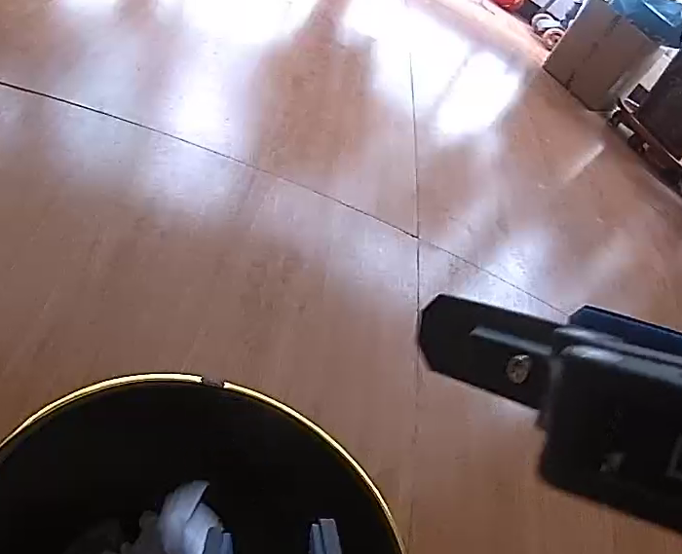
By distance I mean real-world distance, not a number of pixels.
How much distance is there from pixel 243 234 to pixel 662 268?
1.220 metres

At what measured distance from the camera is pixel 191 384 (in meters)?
0.302

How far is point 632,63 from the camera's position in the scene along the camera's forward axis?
200.9 centimetres

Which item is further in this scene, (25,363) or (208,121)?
(208,121)

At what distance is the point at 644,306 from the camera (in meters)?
1.257

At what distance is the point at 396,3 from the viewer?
186.4 centimetres

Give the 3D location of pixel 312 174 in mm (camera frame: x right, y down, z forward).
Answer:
(-43, -163, 944)

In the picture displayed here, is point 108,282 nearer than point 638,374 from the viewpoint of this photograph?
No

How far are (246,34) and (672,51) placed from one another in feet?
6.210

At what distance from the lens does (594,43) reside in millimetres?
2041

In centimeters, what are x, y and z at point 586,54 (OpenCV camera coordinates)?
(95.4, -89.6, 208.3)

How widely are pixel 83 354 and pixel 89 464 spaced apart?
0.263 meters

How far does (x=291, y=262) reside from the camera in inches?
30.95

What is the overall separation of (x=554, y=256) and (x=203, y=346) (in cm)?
79.3

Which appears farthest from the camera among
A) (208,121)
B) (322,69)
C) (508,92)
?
(508,92)

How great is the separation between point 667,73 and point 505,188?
1.435 meters

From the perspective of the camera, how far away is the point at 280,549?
37.8cm

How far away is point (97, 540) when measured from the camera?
384mm

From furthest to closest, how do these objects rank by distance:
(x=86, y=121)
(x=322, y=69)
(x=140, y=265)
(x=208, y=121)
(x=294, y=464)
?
(x=322, y=69) → (x=208, y=121) → (x=86, y=121) → (x=140, y=265) → (x=294, y=464)

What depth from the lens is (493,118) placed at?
1.507 metres

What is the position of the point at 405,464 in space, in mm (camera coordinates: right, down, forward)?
(76, 210, 654)

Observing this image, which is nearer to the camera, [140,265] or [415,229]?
[140,265]

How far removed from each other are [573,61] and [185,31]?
5.304 feet
